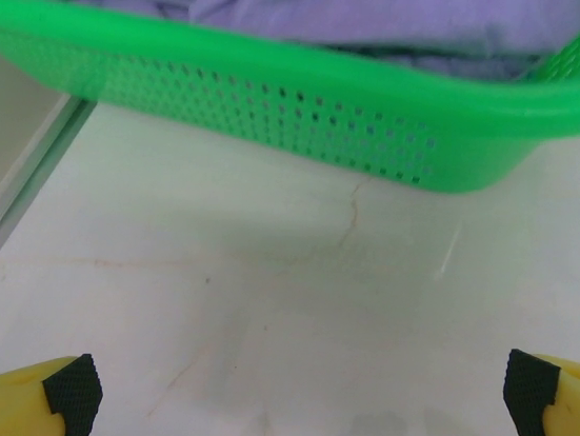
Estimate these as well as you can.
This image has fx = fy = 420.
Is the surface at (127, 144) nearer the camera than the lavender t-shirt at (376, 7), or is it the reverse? lavender t-shirt at (376, 7)
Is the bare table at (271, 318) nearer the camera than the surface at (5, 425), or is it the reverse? surface at (5, 425)
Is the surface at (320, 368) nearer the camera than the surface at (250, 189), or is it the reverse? surface at (320, 368)
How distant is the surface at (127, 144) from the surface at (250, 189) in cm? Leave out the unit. 8.6
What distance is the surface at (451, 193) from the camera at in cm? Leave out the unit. 19.2
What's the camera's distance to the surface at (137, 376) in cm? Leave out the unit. 17.7
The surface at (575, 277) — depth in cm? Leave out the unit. 16.7
